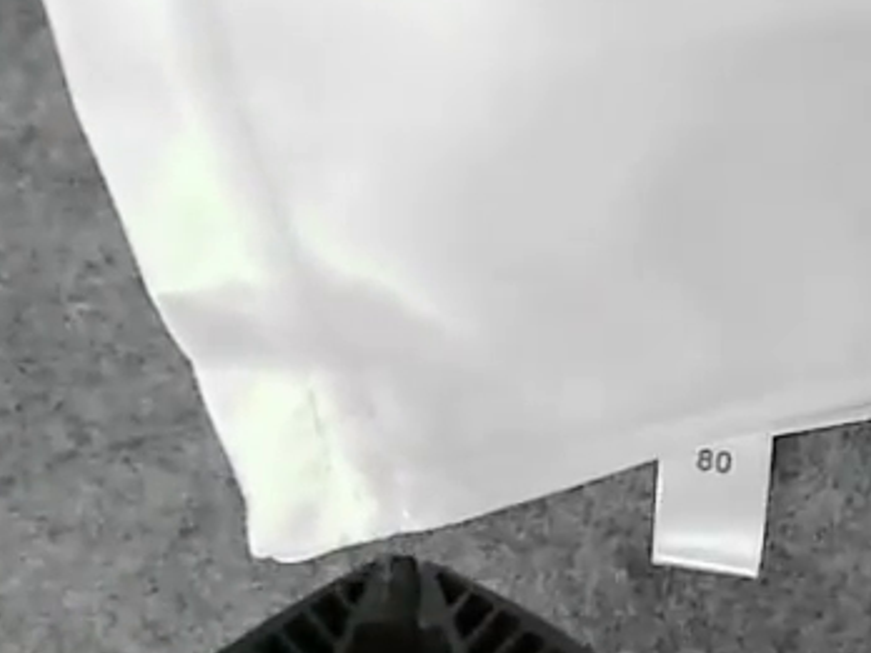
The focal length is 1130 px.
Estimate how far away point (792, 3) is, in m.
0.14
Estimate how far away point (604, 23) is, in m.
0.14
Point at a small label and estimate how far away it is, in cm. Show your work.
Location: (717, 501)
Edge pixels: (654, 498), (766, 506)
Apparent size = sqrt((766 - 654)^2 + (506 - 498)^2) = 112 px
Real size ≈ 1.5 cm
Distance = focal length * real size / apparent size = 1130 * 1.5 / 112 = 15.1 cm
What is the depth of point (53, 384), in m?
0.15
